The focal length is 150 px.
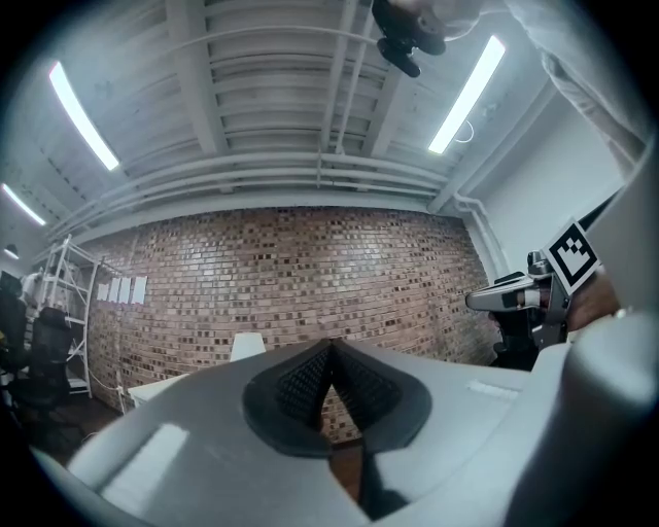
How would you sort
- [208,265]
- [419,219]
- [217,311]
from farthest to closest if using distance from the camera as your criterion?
[419,219] > [208,265] > [217,311]

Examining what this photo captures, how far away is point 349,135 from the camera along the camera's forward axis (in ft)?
4.800

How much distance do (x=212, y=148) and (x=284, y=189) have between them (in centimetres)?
90.3

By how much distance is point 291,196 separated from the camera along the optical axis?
170.7 cm

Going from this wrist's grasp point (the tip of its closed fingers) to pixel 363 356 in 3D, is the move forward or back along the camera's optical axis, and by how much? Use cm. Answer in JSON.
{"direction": "back", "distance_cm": 3.0}

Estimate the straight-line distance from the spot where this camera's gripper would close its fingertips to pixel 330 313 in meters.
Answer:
1.215

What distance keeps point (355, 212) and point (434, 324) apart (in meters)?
1.506

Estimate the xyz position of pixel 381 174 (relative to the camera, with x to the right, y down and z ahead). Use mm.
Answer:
(583, -974, 1528)

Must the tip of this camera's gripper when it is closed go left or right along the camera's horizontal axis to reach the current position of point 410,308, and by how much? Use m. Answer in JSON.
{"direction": "right", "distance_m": 0.797}

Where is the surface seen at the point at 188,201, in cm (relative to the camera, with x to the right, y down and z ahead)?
(-174.8, -77.1, 147.8)

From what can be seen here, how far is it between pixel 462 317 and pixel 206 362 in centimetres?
262.7

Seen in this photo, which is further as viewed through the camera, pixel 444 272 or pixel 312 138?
pixel 444 272

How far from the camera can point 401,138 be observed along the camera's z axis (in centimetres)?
151.4

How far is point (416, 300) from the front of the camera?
144.0 centimetres

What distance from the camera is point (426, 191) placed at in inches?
71.86

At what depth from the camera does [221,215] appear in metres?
1.469

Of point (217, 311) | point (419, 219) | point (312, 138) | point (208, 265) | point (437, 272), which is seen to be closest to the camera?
point (217, 311)

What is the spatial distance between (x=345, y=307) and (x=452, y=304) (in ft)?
4.288

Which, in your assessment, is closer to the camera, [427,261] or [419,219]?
[427,261]

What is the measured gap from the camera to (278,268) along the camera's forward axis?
4.423ft

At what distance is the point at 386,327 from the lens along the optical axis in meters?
1.286

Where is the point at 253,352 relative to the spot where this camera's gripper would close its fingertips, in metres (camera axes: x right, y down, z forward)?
(-0.388, 0.406, 0.571)

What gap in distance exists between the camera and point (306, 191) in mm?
1765

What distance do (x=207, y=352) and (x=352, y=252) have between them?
158.2 centimetres

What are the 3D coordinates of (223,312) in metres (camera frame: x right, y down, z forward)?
(-0.868, 0.415, 1.116)

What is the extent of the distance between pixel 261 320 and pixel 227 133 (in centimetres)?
192.9

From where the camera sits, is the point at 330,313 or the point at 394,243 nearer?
the point at 330,313
